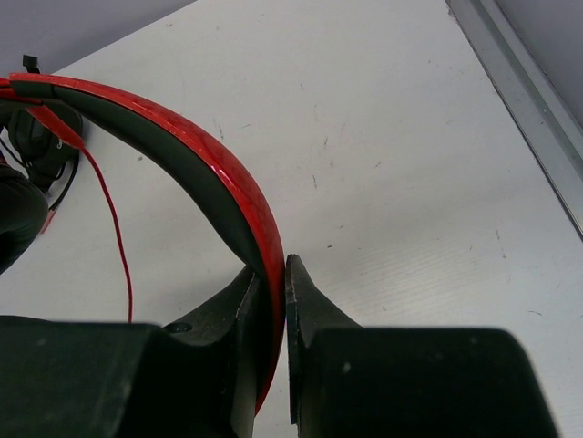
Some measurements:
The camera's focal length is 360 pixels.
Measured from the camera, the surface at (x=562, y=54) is 32.6 centimetres away.
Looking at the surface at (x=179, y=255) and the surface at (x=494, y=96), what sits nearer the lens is the surface at (x=494, y=96).
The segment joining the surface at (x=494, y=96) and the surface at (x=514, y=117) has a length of 2.7 centimetres.
